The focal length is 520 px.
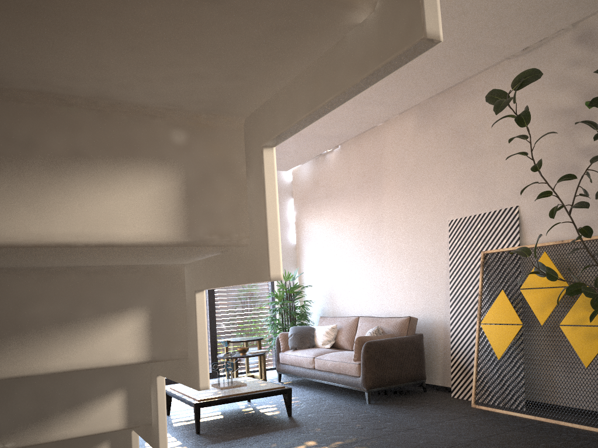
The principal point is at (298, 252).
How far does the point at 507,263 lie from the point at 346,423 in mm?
2304

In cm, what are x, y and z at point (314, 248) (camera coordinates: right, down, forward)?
(26, -7, 878)

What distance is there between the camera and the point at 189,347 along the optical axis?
918mm

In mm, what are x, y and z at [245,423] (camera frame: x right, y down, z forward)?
(-535, 1717, 5176)

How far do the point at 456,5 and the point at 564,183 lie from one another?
1.96m

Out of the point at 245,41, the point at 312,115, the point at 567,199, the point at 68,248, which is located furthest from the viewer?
the point at 567,199

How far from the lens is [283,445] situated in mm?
4318

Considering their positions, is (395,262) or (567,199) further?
(395,262)

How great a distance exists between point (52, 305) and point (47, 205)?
31 cm

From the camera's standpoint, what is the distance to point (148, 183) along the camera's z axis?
626 millimetres

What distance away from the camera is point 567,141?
4.80m

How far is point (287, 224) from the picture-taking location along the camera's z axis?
9.29 meters

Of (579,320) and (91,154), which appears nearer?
(91,154)

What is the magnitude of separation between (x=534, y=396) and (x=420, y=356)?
158cm

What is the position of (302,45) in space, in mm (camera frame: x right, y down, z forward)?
(3, -201, 500)

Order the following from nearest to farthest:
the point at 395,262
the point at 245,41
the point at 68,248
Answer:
the point at 245,41 → the point at 68,248 → the point at 395,262

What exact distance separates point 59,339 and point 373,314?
6.76 m

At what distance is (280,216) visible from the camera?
924cm

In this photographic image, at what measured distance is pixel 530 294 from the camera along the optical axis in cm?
496

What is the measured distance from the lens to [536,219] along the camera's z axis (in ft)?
16.7

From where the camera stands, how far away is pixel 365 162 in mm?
7510

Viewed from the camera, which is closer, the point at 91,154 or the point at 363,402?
the point at 91,154

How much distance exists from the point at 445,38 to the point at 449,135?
1.66m
